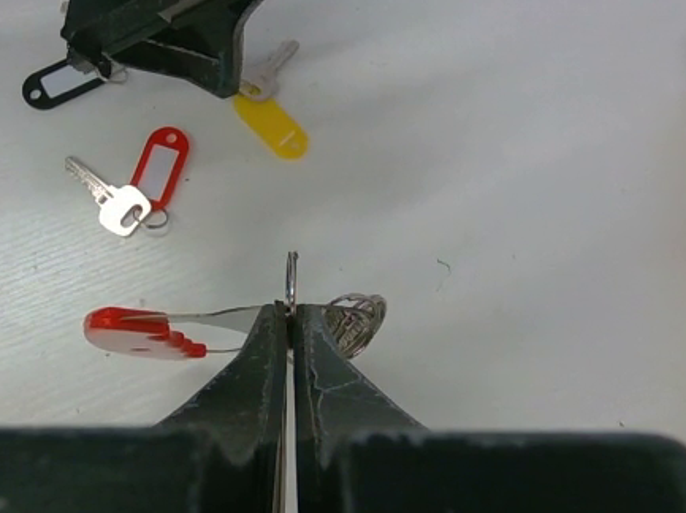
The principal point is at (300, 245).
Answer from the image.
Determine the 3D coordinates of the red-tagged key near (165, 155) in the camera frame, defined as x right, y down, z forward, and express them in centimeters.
(-7.1, -4.7, 32.5)
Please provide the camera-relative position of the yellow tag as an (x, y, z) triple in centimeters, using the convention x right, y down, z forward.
(-1.6, -6.7, 34.0)
